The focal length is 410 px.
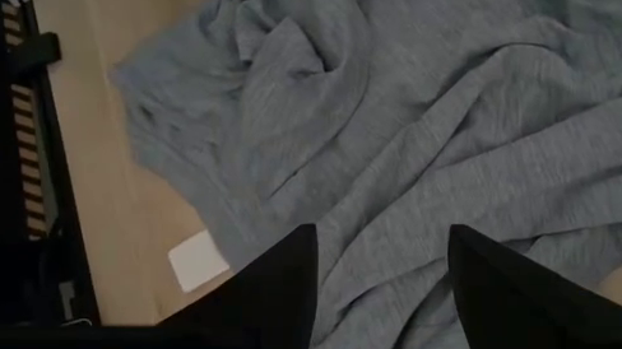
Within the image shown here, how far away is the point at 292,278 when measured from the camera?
0.07m

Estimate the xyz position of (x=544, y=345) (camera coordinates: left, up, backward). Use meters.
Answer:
(-0.036, -0.026, -0.060)

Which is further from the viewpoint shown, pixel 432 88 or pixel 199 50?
pixel 199 50

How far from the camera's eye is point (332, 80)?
263mm

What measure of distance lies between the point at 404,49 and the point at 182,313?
243 mm

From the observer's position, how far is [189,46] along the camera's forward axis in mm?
321

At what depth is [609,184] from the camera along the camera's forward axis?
0.668 ft

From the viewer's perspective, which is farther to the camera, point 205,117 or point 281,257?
point 205,117

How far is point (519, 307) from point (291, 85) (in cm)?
22.4

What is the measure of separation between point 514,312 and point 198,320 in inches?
2.06

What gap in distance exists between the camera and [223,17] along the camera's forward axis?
307 millimetres

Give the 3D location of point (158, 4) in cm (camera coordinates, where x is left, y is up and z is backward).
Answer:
(12.4, 14.0, -34.4)

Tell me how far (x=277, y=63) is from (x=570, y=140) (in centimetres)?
18.1

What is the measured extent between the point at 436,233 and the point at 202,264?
0.18 metres

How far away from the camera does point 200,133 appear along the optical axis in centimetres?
32.2

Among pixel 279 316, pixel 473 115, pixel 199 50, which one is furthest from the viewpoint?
pixel 199 50

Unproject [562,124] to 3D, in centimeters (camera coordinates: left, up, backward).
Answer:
(-13.8, 2.8, -21.3)

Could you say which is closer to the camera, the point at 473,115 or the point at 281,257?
the point at 281,257

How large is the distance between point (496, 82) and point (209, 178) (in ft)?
0.69

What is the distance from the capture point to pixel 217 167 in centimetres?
31.5

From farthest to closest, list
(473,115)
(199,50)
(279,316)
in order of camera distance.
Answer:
1. (199,50)
2. (473,115)
3. (279,316)

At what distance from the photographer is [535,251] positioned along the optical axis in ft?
0.71

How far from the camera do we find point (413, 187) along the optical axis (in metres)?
0.24
